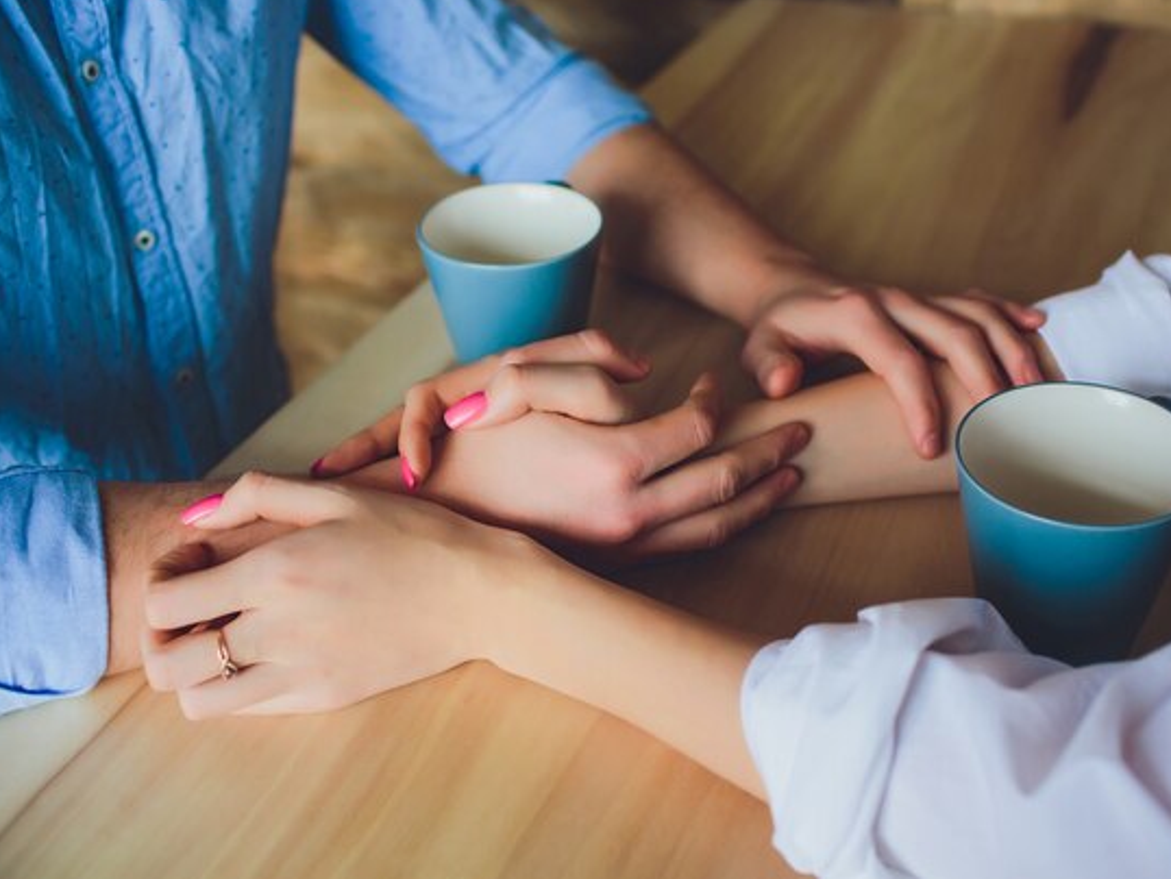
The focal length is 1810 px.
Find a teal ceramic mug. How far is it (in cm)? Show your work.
Pixel: (1076, 510)
Opposite edges: (1065, 660), (1087, 384)
Size in pixels = √((1087 - 1065)² + (660 - 384)²) = 277 px
Real size ≈ 10.5 cm
Distance = focal length × real size / size in pixels = 1810 × 10.5 / 277 = 68.6 cm
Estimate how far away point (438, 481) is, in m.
0.78
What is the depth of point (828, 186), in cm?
103.9
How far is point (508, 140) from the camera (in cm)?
101.2
